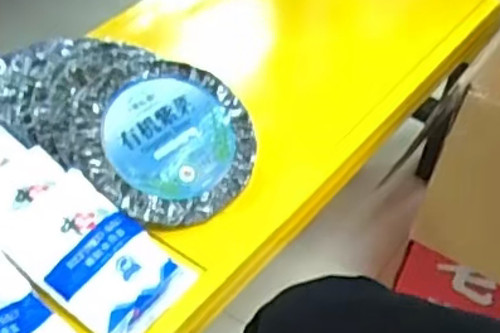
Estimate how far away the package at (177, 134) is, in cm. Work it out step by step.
Endpoints: (79, 132), (254, 132)
True size: about 19.0 cm
Size in pixels = 254 - 79 = 175 px
Focal length: about 720 px
Distance from the camera = focal length * true size / size in pixels = 720 * 19.0 / 175 = 78.2 cm
